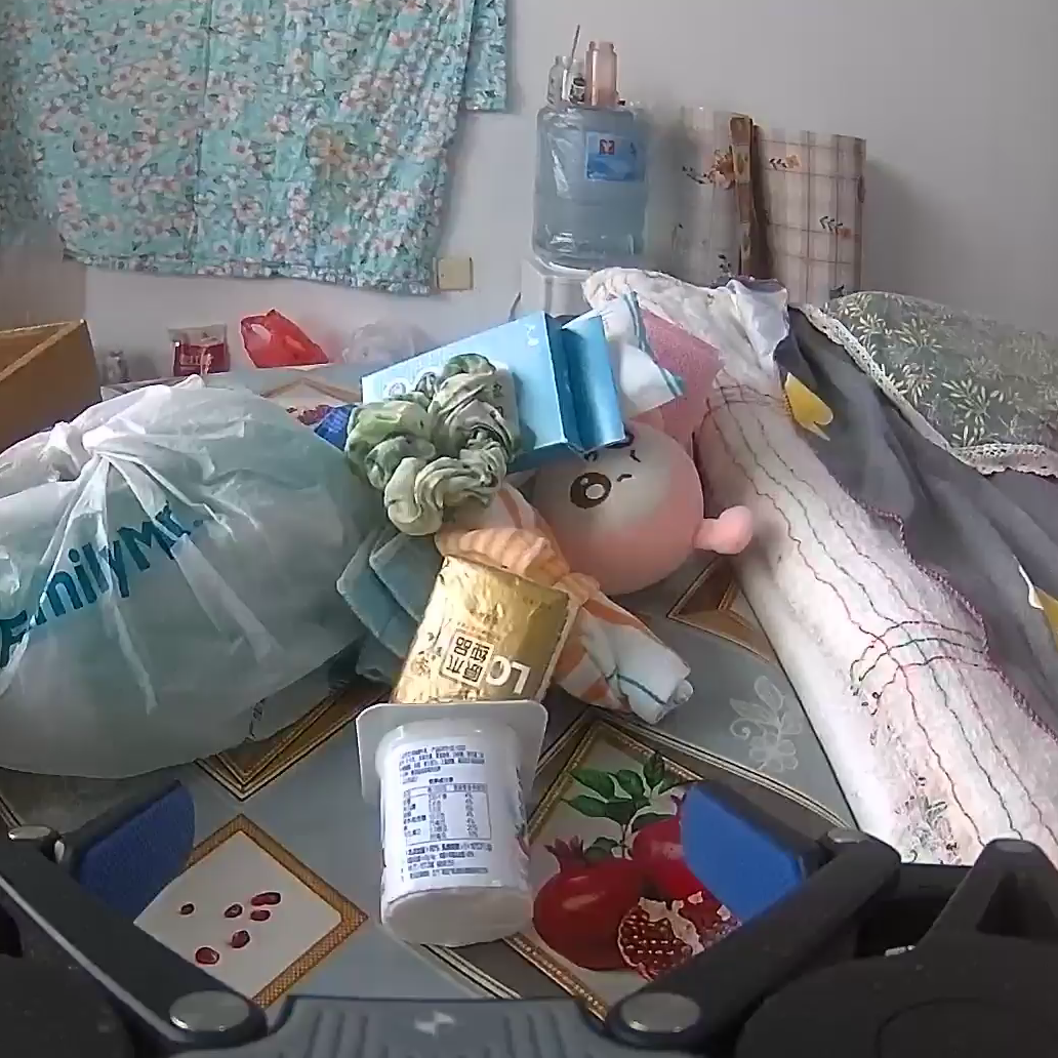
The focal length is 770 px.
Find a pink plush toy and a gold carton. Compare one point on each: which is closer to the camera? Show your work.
Pink plush toy: at (626, 507), depth ~ 34.8 cm
Gold carton: at (489, 637), depth ~ 28.0 cm
Comparison: 28.0 < 34.8
Closer: gold carton
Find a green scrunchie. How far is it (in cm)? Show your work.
Pixel: (438, 447)
Edges: (370, 483), (505, 412)
Span in the image = sqrt((505 - 370)**2 + (483 - 412)**2) = 153 px
Real span ~ 6.8 cm
Distance = focal length * real span / span in the image = 770 * 6.8 / 153 = 34.2 cm
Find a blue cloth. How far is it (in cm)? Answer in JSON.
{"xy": [188, 128], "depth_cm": 156.1}
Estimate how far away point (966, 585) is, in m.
0.32
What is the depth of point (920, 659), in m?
0.26
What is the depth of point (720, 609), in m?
0.37
